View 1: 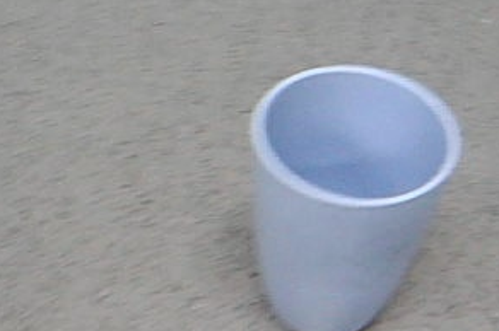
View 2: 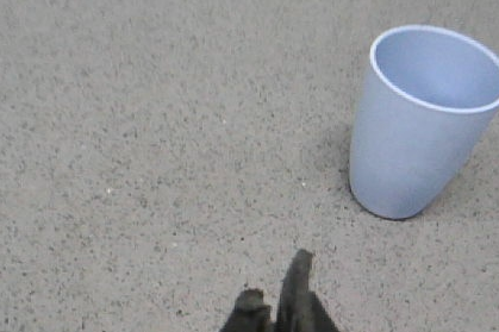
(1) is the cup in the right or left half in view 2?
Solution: Right.
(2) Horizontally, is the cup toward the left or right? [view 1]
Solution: Right.
